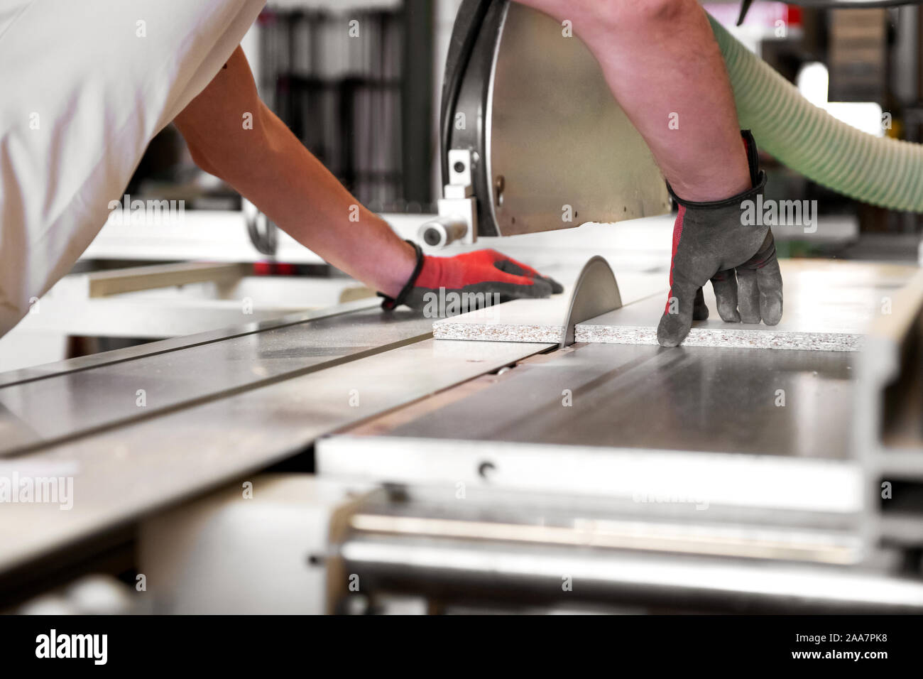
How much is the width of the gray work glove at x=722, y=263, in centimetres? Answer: 10.9 centimetres
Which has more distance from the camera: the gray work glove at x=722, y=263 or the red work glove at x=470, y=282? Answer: The red work glove
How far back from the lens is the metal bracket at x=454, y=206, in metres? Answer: 1.432 metres
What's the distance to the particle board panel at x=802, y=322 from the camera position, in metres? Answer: 1.487 metres
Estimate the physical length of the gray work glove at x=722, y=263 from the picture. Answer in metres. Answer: 0.220 metres
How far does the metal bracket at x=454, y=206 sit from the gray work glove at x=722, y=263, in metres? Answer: 0.269 metres
